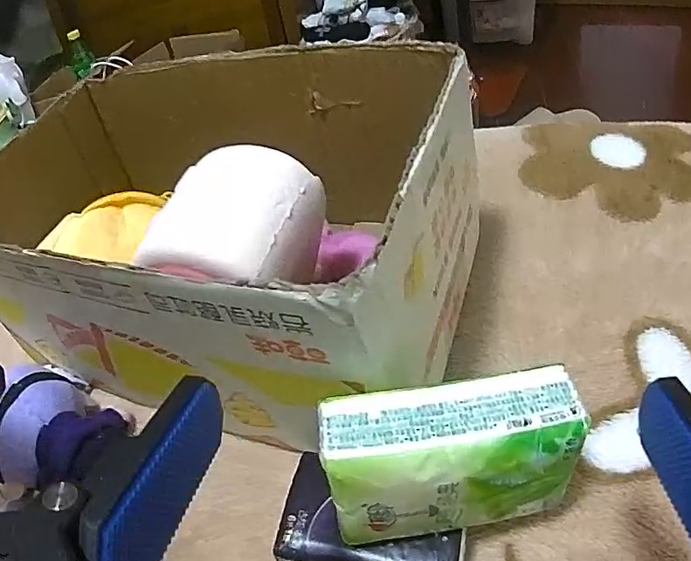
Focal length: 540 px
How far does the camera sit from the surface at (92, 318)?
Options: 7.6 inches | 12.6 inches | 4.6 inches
7.6 inches
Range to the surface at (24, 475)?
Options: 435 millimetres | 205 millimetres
205 millimetres
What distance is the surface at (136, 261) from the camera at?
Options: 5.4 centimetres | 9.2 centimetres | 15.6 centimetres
15.6 centimetres
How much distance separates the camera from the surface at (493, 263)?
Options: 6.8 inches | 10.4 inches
10.4 inches
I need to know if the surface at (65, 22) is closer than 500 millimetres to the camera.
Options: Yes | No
No
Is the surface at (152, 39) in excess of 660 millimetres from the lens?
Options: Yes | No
Yes
